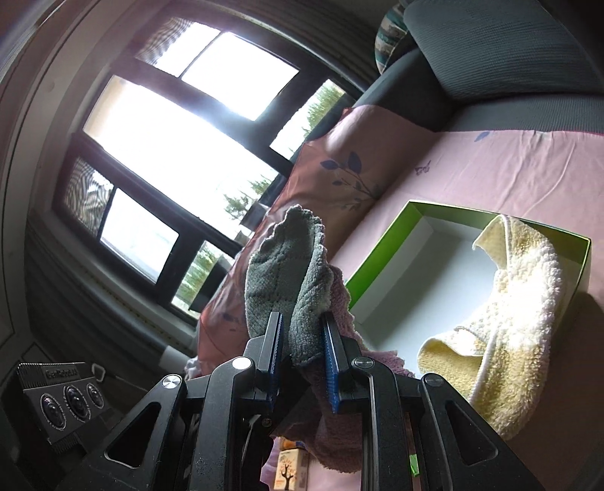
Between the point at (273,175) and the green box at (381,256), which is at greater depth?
point at (273,175)
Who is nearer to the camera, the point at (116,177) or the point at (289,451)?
point at (289,451)
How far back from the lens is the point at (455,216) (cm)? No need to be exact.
22
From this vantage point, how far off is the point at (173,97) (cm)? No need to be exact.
97
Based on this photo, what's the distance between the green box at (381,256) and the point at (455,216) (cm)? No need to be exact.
12
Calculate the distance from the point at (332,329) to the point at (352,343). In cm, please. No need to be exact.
1
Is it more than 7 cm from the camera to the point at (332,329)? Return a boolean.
true
